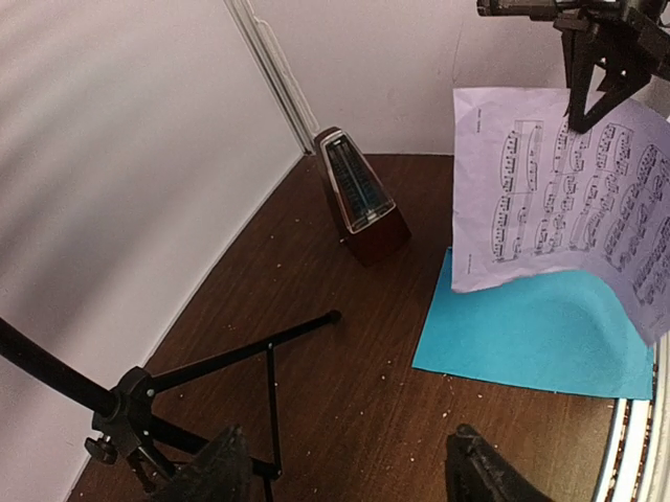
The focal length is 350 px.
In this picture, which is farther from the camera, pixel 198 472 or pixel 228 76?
pixel 228 76

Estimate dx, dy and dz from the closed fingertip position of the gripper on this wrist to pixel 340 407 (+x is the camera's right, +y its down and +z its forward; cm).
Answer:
(-0.5, 12.6, 31.4)

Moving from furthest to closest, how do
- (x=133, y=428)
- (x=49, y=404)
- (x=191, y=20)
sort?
1. (x=191, y=20)
2. (x=49, y=404)
3. (x=133, y=428)

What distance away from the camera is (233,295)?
24.03 inches

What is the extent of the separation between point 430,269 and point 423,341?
0.115 m

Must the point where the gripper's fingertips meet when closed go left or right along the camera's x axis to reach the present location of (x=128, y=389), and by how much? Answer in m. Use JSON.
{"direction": "left", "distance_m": 0.151}

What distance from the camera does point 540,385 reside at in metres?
0.334

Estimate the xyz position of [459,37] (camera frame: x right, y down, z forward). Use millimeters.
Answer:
(201, -392, 507)

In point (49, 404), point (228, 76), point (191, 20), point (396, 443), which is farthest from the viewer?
point (228, 76)

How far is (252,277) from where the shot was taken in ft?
2.048

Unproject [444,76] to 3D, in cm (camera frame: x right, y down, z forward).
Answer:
(18.9, -34.9, 58.5)

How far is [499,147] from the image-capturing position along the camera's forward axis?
252mm

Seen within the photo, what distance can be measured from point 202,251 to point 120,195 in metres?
0.213

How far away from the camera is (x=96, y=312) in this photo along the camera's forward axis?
1.682ft

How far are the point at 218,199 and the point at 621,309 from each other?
73.3 centimetres

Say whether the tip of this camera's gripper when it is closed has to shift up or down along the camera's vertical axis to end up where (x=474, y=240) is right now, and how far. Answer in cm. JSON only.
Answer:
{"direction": "up", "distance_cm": 7.3}

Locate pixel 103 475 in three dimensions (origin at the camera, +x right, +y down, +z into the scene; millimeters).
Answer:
(-421, 373, 438)

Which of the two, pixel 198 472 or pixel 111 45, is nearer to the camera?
pixel 198 472

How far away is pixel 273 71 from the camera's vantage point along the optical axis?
0.740 metres

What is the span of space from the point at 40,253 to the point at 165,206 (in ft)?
0.837

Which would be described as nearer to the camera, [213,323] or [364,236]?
[364,236]

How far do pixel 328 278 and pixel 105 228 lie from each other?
1.309 ft

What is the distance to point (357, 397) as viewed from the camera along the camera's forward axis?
409 mm

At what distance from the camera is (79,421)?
0.480m

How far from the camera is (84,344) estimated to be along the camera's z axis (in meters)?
0.494

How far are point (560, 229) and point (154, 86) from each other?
2.231 ft

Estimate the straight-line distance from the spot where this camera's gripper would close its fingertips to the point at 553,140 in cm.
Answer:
27.0
